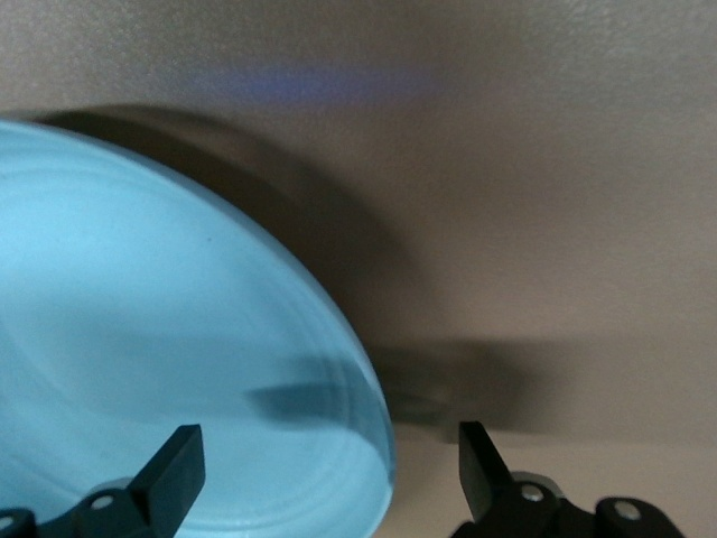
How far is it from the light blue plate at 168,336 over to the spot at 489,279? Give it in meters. roughly 0.107 meters
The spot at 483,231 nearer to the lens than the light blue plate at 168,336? yes
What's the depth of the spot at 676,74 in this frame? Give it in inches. roughly 3.6 inches
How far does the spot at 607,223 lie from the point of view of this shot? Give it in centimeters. roughly 11.0 centimeters
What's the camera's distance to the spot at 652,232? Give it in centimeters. roughly 11.0 centimeters
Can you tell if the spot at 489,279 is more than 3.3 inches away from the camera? yes
